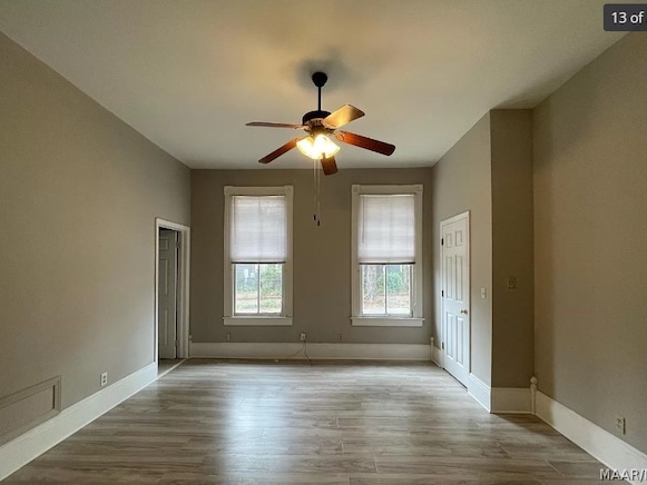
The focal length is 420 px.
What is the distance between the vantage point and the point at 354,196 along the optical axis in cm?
639

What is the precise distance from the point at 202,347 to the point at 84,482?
355 cm

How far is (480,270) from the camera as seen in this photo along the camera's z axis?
4380 mm

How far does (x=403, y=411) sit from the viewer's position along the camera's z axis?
411 cm

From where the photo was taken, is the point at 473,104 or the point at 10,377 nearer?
the point at 10,377

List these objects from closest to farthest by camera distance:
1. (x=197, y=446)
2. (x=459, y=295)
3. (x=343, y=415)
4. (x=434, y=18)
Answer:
(x=434, y=18) → (x=197, y=446) → (x=343, y=415) → (x=459, y=295)

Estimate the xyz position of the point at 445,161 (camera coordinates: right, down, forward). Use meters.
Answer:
(1.65, -1.09, 5.64)

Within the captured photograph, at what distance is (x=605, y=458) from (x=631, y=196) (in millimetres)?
1912

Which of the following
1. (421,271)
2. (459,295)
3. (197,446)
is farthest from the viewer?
(421,271)

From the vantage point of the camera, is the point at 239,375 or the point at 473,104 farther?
the point at 239,375

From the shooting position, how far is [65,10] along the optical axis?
2.59 metres

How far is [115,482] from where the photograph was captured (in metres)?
2.83

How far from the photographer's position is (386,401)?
4388 mm

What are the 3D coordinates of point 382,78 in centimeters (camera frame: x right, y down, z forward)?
(49, -138, 349)

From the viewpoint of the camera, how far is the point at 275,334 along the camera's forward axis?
21.0ft

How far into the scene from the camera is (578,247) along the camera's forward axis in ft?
11.1

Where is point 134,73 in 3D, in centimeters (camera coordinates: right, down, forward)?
(-155, -138, 338)

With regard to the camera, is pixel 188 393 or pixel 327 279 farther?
pixel 327 279

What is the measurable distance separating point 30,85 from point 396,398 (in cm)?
436

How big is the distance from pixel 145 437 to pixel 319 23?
11.5 feet

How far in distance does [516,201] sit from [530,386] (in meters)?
1.79

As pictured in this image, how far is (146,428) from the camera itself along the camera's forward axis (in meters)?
3.69

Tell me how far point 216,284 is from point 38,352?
3.33 metres
